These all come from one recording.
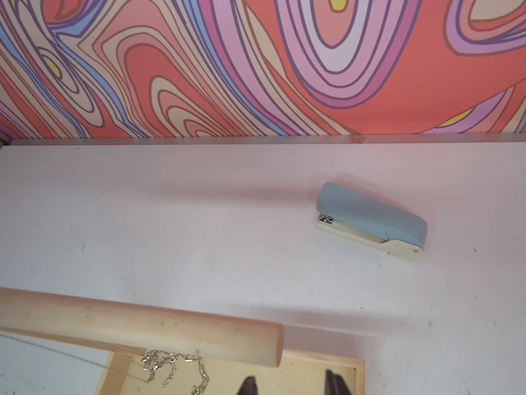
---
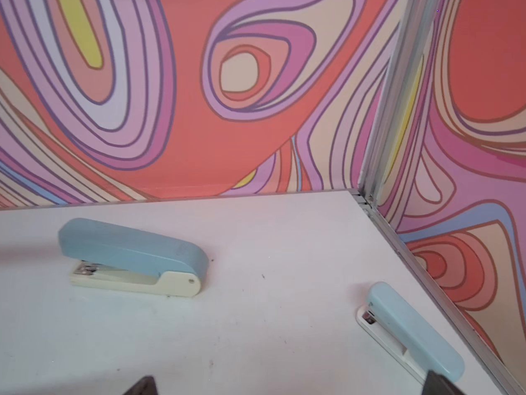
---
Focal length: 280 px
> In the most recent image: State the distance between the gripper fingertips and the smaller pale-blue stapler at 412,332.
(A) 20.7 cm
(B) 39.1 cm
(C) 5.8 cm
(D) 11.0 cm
A
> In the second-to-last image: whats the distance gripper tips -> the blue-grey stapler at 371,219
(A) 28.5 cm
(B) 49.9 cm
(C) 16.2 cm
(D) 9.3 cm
A
